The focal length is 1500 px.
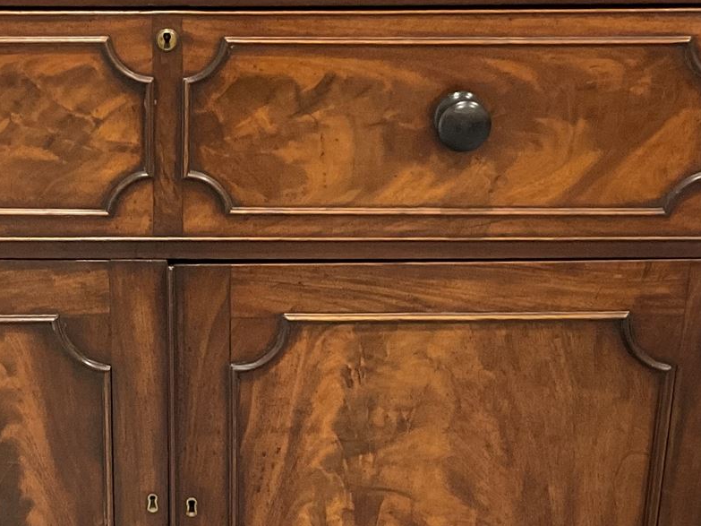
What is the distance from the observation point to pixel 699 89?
1527mm

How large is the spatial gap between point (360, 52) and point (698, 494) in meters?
0.63

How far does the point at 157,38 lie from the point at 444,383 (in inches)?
18.8

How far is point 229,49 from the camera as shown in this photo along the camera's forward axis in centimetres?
145

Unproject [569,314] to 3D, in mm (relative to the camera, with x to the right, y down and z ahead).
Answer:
(226, 55, 1588)

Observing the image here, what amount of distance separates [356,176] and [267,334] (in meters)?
0.19

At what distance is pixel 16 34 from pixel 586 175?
22.9 inches

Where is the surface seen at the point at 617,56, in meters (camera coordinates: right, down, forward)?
(0.26, -0.20, 1.51)

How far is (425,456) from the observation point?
1638mm

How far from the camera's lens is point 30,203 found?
4.89 ft

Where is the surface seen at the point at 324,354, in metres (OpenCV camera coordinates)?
(-0.03, 0.10, 1.58)

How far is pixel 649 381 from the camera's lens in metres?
1.63

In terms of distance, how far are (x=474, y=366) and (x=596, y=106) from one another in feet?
0.97

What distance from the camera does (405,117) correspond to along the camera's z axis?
1.50 m

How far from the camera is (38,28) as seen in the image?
4.70ft

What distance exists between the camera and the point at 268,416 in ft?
5.25

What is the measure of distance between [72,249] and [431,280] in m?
0.37

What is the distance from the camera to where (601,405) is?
164 centimetres
